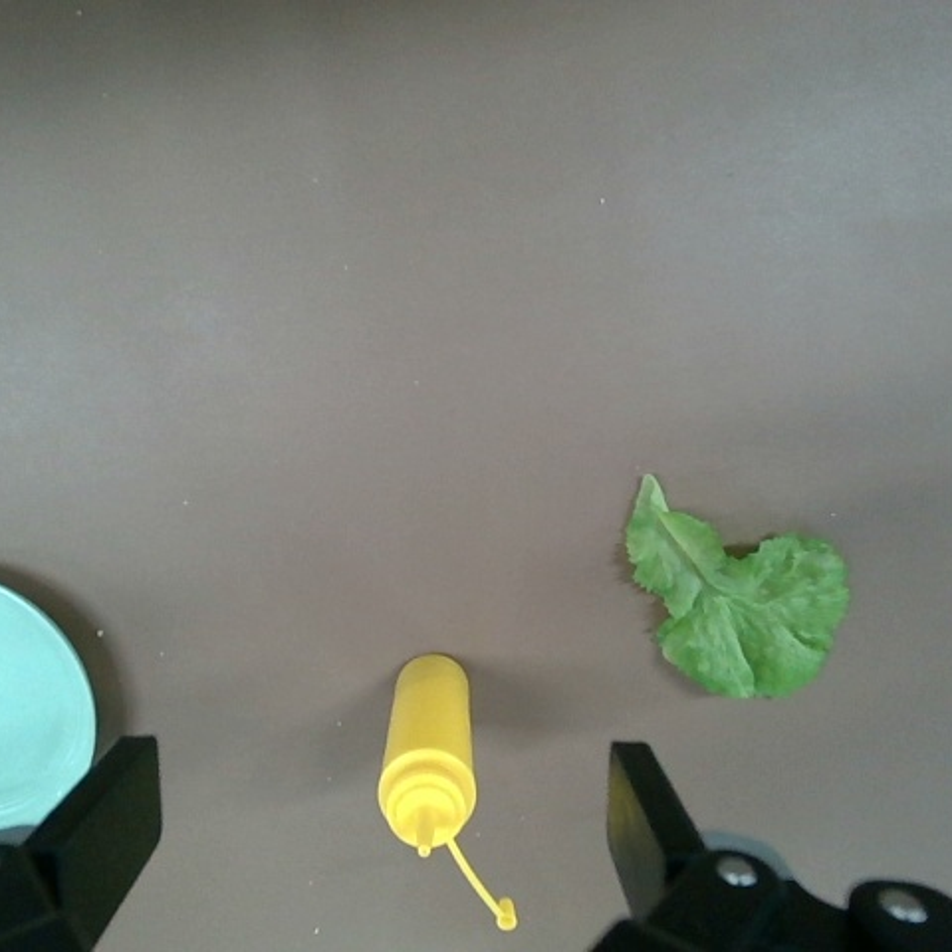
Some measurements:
Question: If the wrist camera were rolled a full turn about its viewing axis before the shot, which side of the lettuce leaf would the yellow squeeze bottle at pixel (425, 782) appear on, left or right?
Answer: Left

Question: If a robot mixed up left and right and fetched what it thought was the left one of the yellow squeeze bottle at pixel (425, 782) and the lettuce leaf in this image, which would it bring, the yellow squeeze bottle at pixel (425, 782) or the lettuce leaf?
Answer: The lettuce leaf

